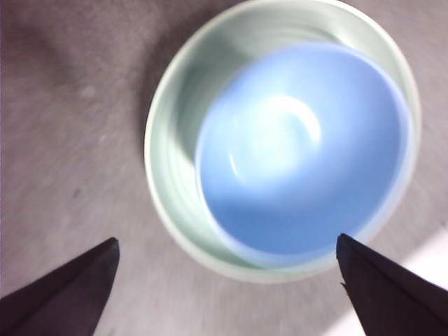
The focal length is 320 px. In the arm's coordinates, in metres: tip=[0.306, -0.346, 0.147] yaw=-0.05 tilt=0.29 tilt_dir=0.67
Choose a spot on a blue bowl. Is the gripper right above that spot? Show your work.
Blue bowl: pixel (300, 147)
Spot straight below the gripper: (205, 198)
Gap right in the picture ~ 0.078 m
Gap up in the picture ~ 0.025 m
Picture right, in the arm's axes = (cos(yaw), sin(yaw)) = (cos(-0.05), sin(-0.05)) = (0.999, -0.050)
Picture up, in the arm's axes = (-sin(yaw), cos(yaw)) = (0.050, 0.999)
Move = gap right * picture right + gap up * picture up = 0.078 * (0.999, -0.050) + 0.025 * (0.050, 0.999) = (0.079, 0.021) m
Goal = tip + move = (0.306, -0.346) + (0.079, 0.021) = (0.385, -0.325) m
Distance to move = sqrt(0.079**2 + 0.021**2) = 0.082 m
Lined up (within 0.02 m)? 0.082 >= 0.02, so no
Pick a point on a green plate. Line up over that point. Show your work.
Green plate: pixel (176, 154)
Spot straight below the gripper: (205, 198)
Gap right in the picture ~ -0.015 m
Gap up in the picture ~ 0.023 m
Picture right, in the arm's axes = (cos(yaw), sin(yaw)) = (cos(-0.05), sin(-0.05)) = (0.999, -0.050)
Picture up, in the arm's axes = (-sin(yaw), cos(yaw)) = (0.050, 0.999)
Move = gap right * picture right + gap up * picture up = -0.015 * (0.999, -0.050) + 0.023 * (0.050, 0.999) = (-0.014, 0.024) m
Goal = tip + move = (0.306, -0.346) + (-0.014, 0.024) = (0.292, -0.322) m
Distance to move = sqrt((-0.014)**2 + 0.024**2) = 0.028 m
Lined up before the move (within 0.02 m)? 0.028 >= 0.02, so no
